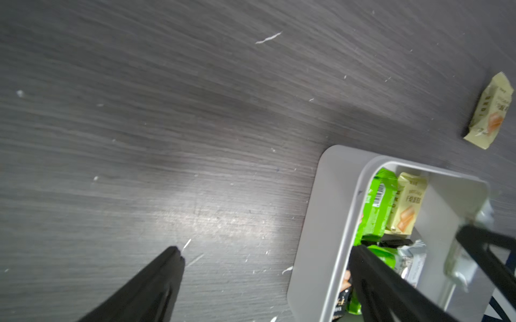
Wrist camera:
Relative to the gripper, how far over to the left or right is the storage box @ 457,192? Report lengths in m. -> Just about 0.230 m right.
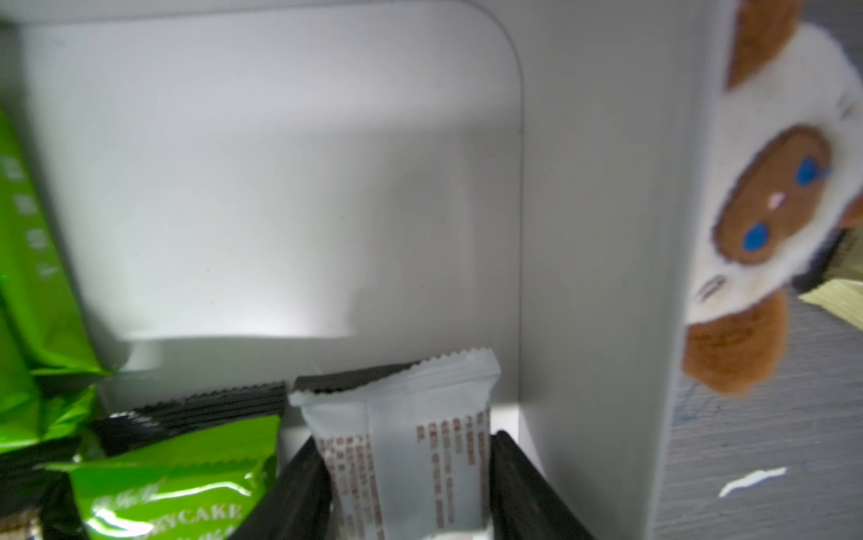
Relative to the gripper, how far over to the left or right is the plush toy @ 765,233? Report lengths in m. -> Just about 0.075 m right.
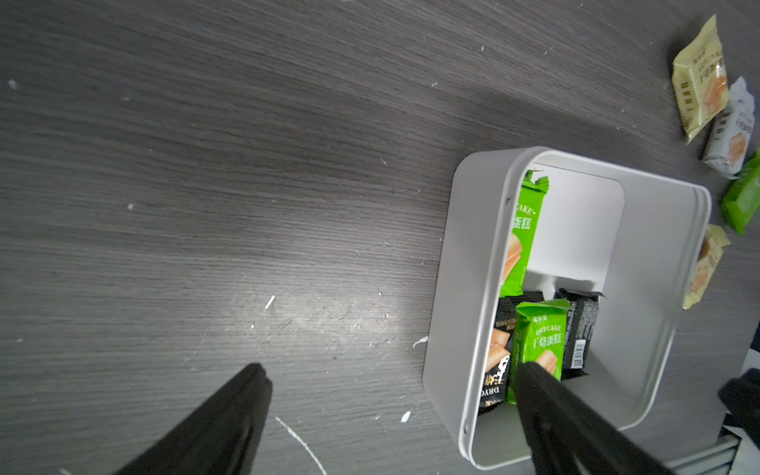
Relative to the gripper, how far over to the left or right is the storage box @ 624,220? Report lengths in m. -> Just about 0.223 m right.
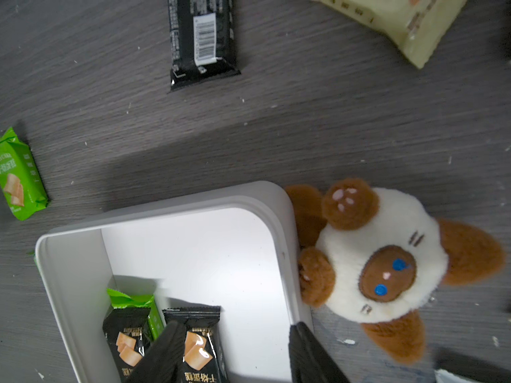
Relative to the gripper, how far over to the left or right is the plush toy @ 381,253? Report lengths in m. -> Just about 0.068 m right.
